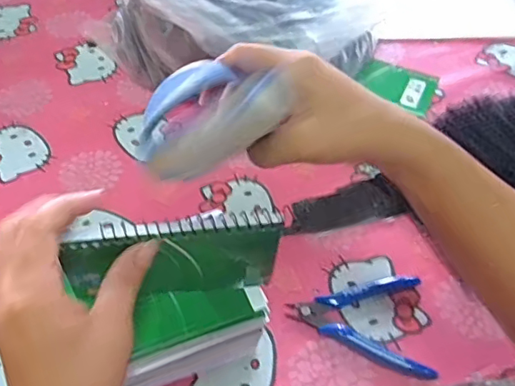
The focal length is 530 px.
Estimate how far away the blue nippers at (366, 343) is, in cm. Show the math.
Opposite edges: (292, 309), (437, 377)
Real span ≈ 13.9 cm
Span in pixels = √((437 - 292)² + (377 - 309)²) = 160 px
Depth = focal length · real span / span in pixels = 530 · 13.9 / 160 = 46.0 cm
